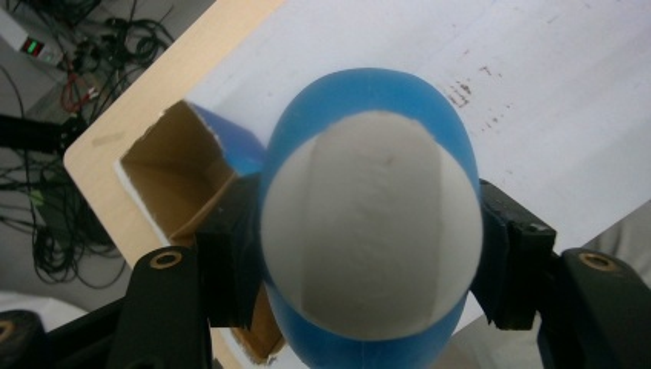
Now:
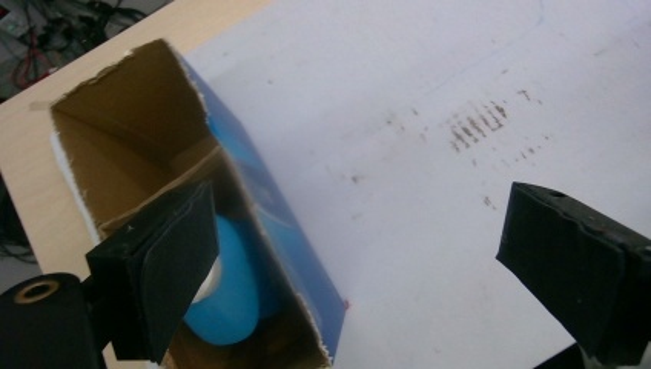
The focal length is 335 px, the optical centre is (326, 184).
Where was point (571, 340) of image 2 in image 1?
hidden
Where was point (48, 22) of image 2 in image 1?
[77, 47]
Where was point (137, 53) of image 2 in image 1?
[167, 113]
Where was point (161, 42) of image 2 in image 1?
[182, 103]
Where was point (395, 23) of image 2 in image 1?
[366, 24]
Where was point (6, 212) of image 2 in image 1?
[84, 219]
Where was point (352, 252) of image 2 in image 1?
hidden
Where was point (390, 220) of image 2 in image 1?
hidden
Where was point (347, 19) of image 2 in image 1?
[325, 27]
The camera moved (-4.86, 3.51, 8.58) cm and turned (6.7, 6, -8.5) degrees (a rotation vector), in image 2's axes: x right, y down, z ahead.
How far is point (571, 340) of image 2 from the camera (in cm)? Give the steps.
Match in image 1: hidden, so can't triangulate
Estimated depth ~ 33.3 cm
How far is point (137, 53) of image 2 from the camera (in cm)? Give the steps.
Match in image 1: (167, 113)
Lens distortion: small
With the camera's turn undone = (167, 113) rotated by (-6.7, -6, 8.5) degrees = (136, 124)
Disparity in y = 124 - 53 = 71 px
Pixels from centre = 124 - 184 = -60 px
Depth = (focal length * move down - pixels from centre * move ahead) / disparity = (335 * 3.51 - (-60) * 8.58) / 71 = (1175.85 - (-514.8)) / 71 = 1690.65 / 71 = 23.8 cm
